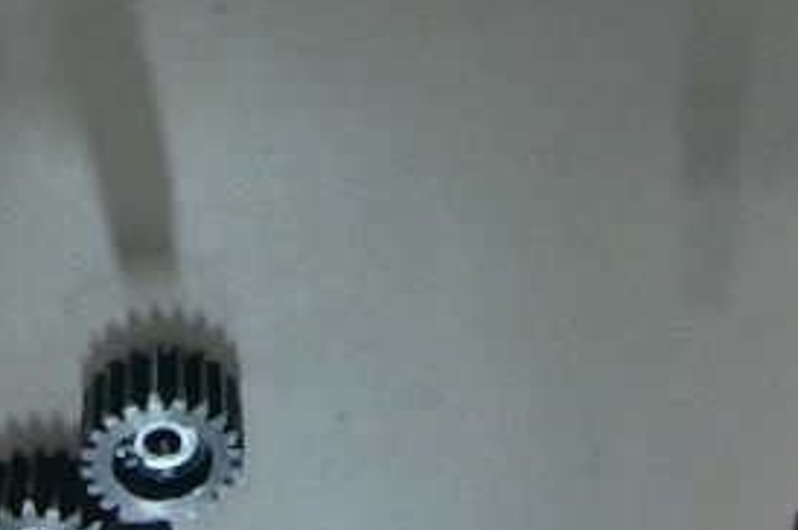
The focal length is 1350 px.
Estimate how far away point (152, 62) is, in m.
0.163
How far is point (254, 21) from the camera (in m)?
0.163
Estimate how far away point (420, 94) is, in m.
0.170
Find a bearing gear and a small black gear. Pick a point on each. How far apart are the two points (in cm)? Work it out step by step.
Bearing gear: pixel (164, 417), depth ≈ 17.7 cm
Small black gear: pixel (27, 522), depth ≈ 18.0 cm
Difference across the image ≈ 2.4 cm
Depth difference = 18.0 − 17.7 = 0.3 cm
Straight-line distance = √(difference across the image² + depth difference²) = √(2.4² + 0.3²) = 2.4 cm
